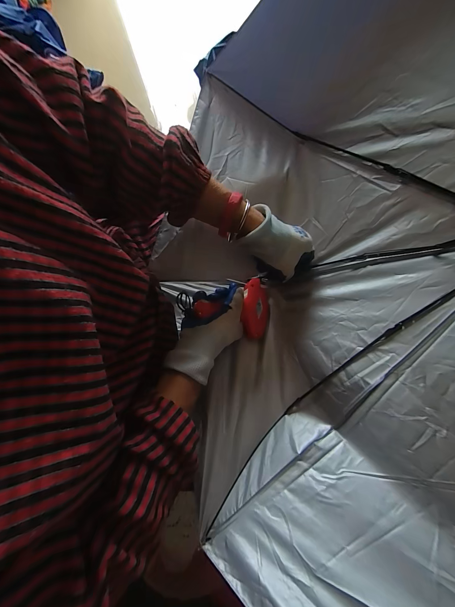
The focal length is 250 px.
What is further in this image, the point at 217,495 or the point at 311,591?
the point at 217,495

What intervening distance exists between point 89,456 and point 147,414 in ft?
0.296

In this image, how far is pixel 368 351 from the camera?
316 mm

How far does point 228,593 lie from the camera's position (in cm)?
45.1

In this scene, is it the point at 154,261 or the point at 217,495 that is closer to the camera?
the point at 217,495

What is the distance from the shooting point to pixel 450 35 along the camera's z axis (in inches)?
12.40

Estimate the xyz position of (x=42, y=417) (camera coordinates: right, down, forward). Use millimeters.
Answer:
(-123, 76, 166)

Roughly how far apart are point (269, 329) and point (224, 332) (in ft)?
0.316

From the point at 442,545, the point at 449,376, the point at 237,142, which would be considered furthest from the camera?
the point at 237,142

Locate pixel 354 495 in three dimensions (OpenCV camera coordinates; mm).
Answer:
(135, 204, 265)

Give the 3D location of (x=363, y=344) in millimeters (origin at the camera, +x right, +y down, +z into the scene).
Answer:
(176, 53, 322)

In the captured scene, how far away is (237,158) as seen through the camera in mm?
418

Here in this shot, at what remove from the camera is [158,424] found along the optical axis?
260mm

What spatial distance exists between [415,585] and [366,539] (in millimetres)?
40

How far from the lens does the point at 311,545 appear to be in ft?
0.812

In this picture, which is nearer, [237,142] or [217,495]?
[217,495]

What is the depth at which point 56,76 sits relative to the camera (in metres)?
0.201

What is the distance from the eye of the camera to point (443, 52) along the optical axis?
1.050 ft

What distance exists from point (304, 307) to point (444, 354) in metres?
0.171

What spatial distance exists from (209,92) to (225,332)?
40.0 centimetres

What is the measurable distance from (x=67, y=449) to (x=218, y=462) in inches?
8.36

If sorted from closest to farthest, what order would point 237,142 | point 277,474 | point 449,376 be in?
point 449,376
point 277,474
point 237,142

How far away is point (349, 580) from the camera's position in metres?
0.224
